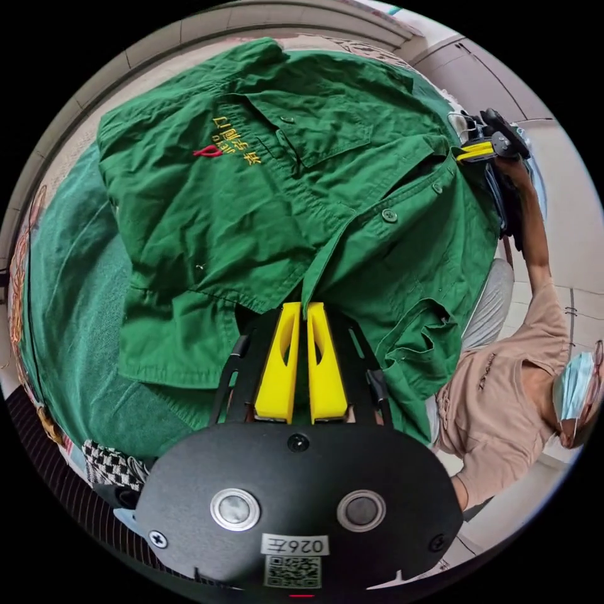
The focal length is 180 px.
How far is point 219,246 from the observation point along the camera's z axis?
16.5 cm

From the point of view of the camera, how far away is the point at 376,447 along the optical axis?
0.143ft

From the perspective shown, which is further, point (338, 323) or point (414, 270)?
point (414, 270)

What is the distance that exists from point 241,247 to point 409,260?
0.851ft

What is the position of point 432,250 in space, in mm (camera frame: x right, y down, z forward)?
(241, -108, 272)

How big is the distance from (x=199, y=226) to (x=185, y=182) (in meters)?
0.061

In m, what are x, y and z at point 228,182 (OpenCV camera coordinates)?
(-0.088, -0.142, 0.161)

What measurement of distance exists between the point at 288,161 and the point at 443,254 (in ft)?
1.091

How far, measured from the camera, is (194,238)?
14.9 cm

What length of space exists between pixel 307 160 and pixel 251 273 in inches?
6.93

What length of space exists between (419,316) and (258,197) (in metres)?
0.312

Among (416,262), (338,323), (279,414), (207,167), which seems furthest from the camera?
(416,262)

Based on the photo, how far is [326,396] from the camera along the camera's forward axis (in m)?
0.067

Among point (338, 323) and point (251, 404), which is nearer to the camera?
point (251, 404)

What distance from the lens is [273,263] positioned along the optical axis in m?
0.187

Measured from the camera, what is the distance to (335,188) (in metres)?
0.204

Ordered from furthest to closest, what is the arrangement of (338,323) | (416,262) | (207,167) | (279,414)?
1. (416,262)
2. (207,167)
3. (338,323)
4. (279,414)

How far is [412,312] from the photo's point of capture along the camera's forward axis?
0.267m

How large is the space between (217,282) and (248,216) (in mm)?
81

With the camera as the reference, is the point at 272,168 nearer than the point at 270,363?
No

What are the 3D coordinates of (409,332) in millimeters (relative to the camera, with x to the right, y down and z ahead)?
(179, 42, 272)

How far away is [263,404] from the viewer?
0.208 feet

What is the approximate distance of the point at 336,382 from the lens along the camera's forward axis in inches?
2.84
